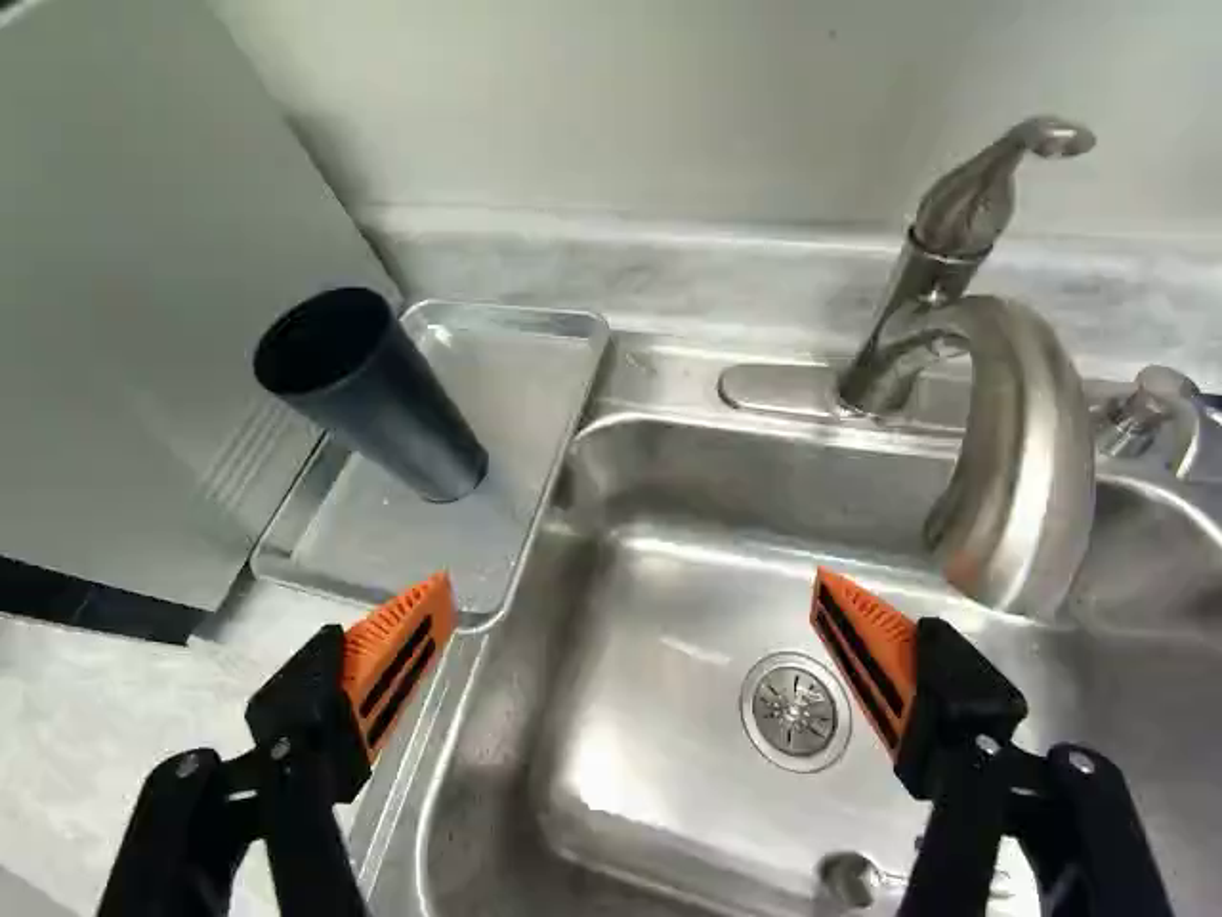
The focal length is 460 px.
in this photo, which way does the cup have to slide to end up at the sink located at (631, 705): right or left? Right.
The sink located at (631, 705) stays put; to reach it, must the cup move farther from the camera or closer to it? Farther.
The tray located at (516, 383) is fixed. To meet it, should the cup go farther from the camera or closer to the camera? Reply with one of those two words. Farther.
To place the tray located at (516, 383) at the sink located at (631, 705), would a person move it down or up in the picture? Down.
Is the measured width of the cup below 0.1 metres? Yes.
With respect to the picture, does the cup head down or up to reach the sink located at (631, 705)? Down.
